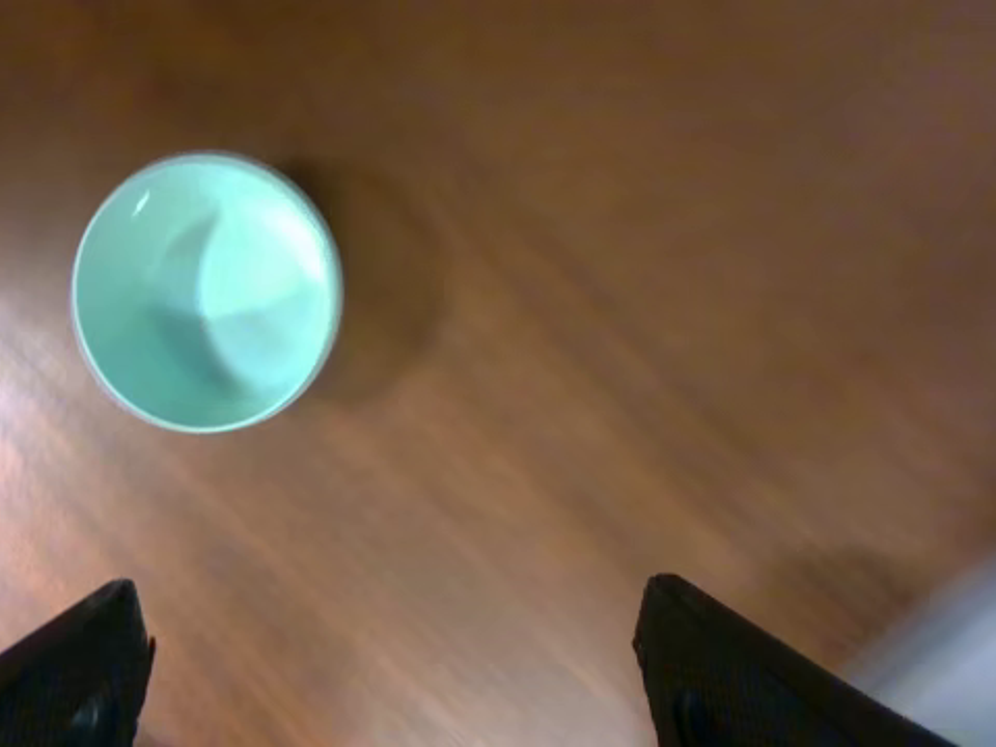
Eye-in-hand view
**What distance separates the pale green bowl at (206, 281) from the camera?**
roughly 33.9 centimetres

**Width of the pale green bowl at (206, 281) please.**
roughly 12.3 centimetres

